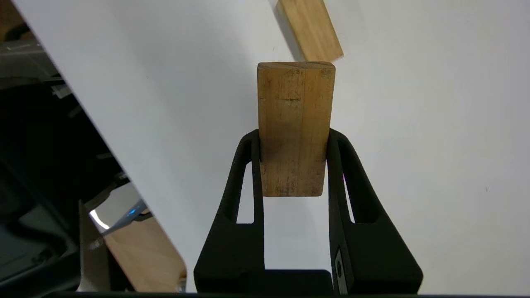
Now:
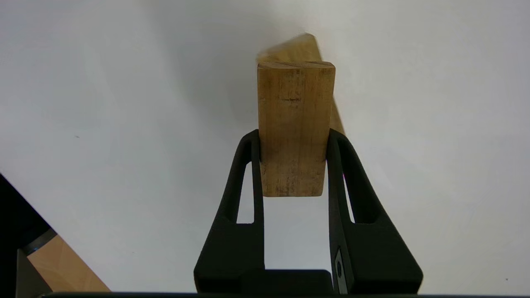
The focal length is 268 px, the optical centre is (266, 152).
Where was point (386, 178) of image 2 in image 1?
[376, 111]
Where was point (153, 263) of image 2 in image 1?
[194, 204]
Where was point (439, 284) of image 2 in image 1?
[435, 208]
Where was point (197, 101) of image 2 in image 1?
[229, 58]
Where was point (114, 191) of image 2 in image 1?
[164, 137]
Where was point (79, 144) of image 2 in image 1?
[139, 98]
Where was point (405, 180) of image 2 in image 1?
[392, 112]
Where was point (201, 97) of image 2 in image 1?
[232, 55]
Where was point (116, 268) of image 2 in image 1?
[163, 210]
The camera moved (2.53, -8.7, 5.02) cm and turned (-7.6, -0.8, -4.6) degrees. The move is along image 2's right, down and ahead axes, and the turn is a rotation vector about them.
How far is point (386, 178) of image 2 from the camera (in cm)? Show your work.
Match in image 1: (376, 111)
Lens distortion: small
Without the rotation = (376, 111) rotated by (7.6, 0.8, 4.6) degrees = (388, 83)
Shift in y = 83 - 178 = -95 px
Pixels from centre = 83 - 152 = -69 px
Depth = (focal length * move down - pixels from centre * move ahead) / shift = (268 * (-8.7) - (-69) * 5.02) / (-95) = (-2331.6 - (-346.38)) / (-95) = -1985.22 / (-95) = 20.9 cm
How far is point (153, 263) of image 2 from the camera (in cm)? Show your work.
Match in image 1: (194, 204)
Lens distortion: small
Without the rotation = (194, 204) rotated by (7.6, 0.8, 4.6) degrees = (197, 162)
Shift in y = 162 - 263 = -101 px
Pixels from centre = 162 - 152 = 10 px
Depth = (focal length * move down - pixels from centre * move ahead) / shift = (268 * (-8.7) - 10 * 5.02) / (-101) = (-2331.6 - 50.2) / (-101) = -2381.8 / (-101) = 23.6 cm
